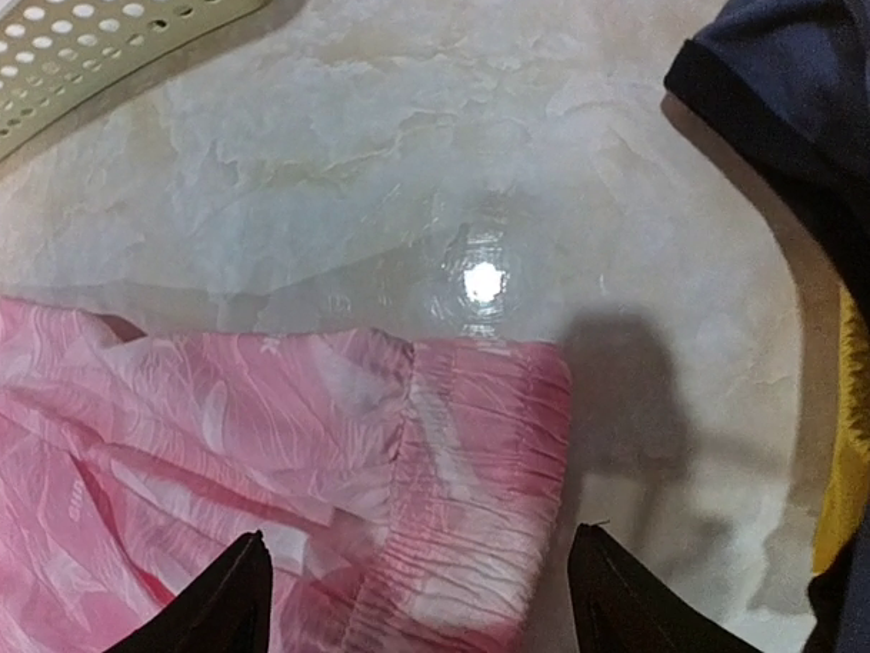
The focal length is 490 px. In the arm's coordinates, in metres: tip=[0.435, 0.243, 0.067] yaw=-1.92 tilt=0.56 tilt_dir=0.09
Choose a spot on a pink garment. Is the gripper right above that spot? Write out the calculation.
Pink garment: at (67, 467)
Where the gripper would land: (424, 553)
Error right in the image ≈ -0.140 m
Error up in the image ≈ 0.000 m
Image right, in the arm's axes = (cos(yaw), sin(yaw)) = (cos(-1.92), sin(-1.92)) = (-0.342, -0.940)
Image up, in the arm's axes = (-sin(yaw), cos(yaw)) = (0.940, -0.342)
Move = error right * image right + error up * image up = -0.140 * (-0.342, -0.940) + 0.000 * (0.940, -0.342) = (0.048, 0.132) m
Goal = tip + move = (0.435, 0.243) + (0.048, 0.132) = (0.483, 0.375) m
Length of the move = sqrt(0.048^2 + 0.132^2) = 0.140 m
Lined up (within 0.02 m)? 0.140 >= 0.02, so no
